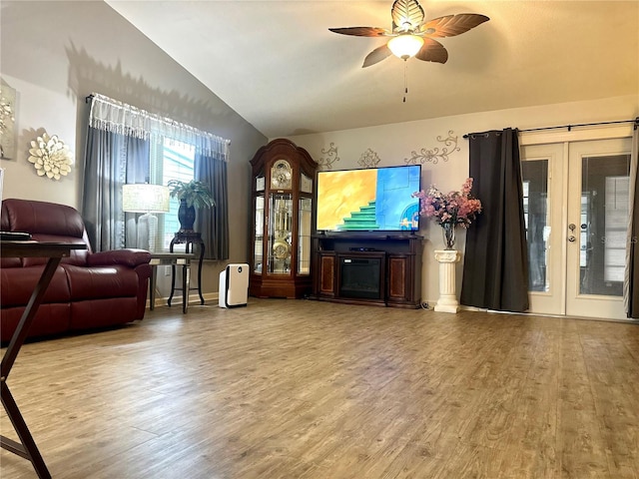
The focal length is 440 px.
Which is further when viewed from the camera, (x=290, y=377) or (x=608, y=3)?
(x=608, y=3)

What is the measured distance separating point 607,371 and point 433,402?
1.31 m

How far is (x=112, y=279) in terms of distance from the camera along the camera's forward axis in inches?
135

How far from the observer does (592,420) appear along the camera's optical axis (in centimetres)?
178

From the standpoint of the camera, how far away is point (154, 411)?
177 cm

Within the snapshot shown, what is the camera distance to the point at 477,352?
2.98 m

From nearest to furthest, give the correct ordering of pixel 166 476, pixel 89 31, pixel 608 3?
pixel 166 476 → pixel 608 3 → pixel 89 31

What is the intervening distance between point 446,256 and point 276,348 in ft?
9.12

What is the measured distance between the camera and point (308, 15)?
4.11 metres

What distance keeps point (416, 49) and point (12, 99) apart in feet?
10.8

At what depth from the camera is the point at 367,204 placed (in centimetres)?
571

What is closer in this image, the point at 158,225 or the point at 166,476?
the point at 166,476

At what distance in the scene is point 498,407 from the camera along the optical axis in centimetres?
190

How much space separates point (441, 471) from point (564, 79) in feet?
14.7

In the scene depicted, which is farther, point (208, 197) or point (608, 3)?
point (208, 197)

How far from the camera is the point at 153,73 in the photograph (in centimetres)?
488

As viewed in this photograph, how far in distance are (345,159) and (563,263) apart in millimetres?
3021

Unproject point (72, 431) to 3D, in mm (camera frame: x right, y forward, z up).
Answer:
(-863, 1549, -671)

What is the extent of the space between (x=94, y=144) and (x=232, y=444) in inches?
144

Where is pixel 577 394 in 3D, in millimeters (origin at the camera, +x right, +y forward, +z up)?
(1232, 2117, -741)

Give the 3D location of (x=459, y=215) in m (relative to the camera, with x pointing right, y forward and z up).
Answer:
(1.56, 4.93, 0.27)

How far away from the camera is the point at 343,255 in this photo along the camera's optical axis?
5.73m

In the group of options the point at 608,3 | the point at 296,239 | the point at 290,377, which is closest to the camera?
the point at 290,377
